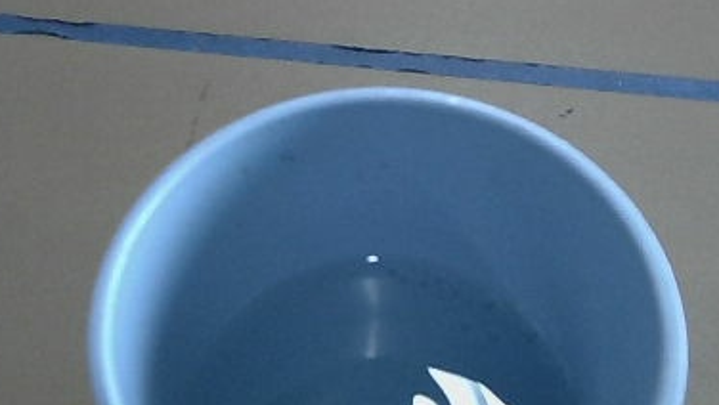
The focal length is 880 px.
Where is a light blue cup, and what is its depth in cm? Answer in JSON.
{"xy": [389, 339], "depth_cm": 21.1}
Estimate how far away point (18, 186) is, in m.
0.27
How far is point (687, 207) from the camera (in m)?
0.27
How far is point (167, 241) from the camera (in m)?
0.15
